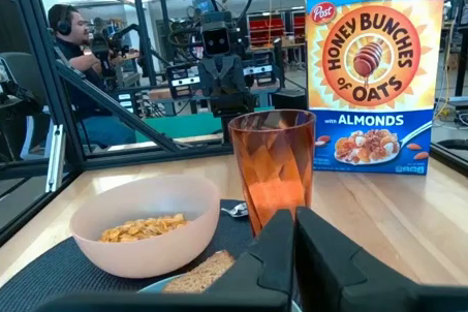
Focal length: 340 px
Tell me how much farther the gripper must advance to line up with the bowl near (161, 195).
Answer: 34.2 centimetres
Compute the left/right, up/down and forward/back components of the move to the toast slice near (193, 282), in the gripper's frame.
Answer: left 6.5 centimetres, down 15.3 centimetres, forward 16.1 centimetres
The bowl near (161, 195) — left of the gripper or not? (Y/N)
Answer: Y
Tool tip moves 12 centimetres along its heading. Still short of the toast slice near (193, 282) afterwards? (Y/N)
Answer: Y
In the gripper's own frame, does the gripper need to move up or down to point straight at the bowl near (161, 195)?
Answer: down
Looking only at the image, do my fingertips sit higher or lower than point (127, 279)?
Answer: higher
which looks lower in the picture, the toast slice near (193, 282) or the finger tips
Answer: the toast slice near (193, 282)
